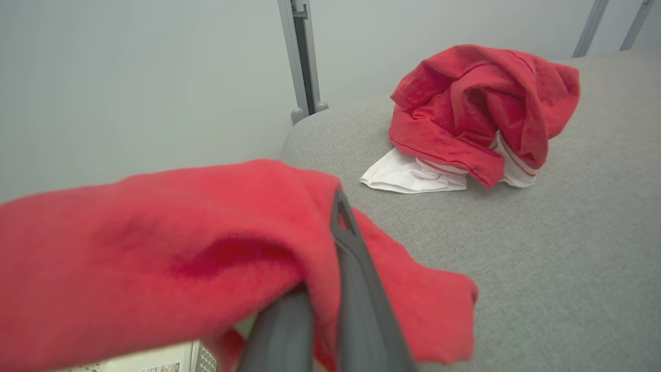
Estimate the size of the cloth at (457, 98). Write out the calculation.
Physical size: about 16.1 cm
Opposite edges: (403, 78), (554, 136)
Apparent size = sqrt((554 - 403)^2 + (136 - 78)^2) = 162 px
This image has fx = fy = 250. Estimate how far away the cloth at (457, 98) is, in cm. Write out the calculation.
Depth = focal length * physical size / apparent size = 250 * 16.1 / 162 = 24.8 cm
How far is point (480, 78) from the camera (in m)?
0.22
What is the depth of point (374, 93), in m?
0.83
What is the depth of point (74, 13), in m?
0.49
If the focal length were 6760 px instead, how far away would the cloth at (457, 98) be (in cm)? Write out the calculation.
Depth = focal length * physical size / apparent size = 6760 * 16.1 / 162 = 671.8 cm
